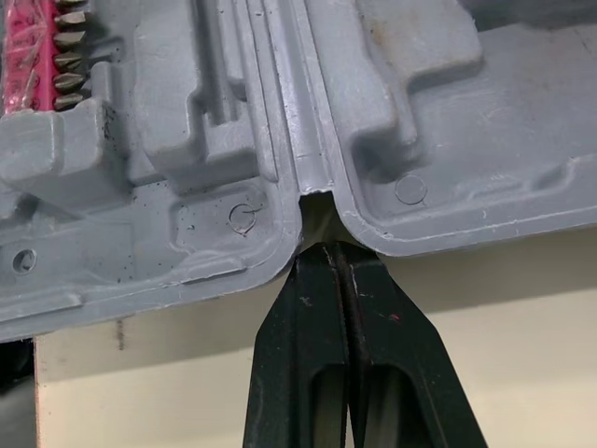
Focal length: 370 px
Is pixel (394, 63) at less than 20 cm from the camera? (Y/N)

Y

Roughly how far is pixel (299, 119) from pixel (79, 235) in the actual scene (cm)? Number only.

7.9

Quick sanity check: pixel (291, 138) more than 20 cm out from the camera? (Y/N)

N

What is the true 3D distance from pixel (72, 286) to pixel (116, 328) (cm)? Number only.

1.8

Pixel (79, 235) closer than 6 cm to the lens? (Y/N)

N

